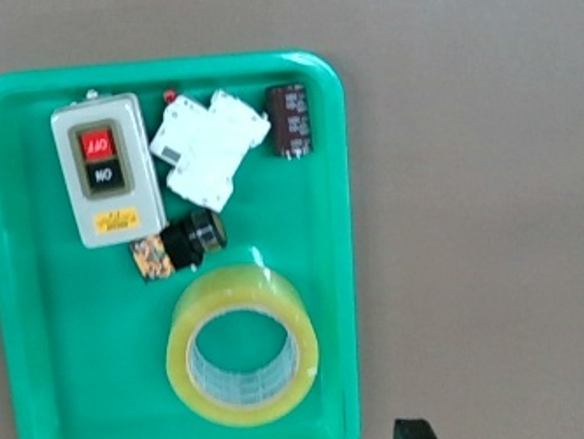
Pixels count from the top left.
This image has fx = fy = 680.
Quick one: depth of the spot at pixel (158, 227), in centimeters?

That's 47 cm.

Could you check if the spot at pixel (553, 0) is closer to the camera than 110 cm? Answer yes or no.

yes

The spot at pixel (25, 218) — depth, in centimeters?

Around 49 cm.

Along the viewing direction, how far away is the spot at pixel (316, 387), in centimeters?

Roughly 56 cm from the viewpoint.

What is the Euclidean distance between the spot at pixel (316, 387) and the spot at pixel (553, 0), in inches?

Best guess: 14 in.

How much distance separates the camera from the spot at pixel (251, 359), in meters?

It's roughly 0.55 m from the lens.

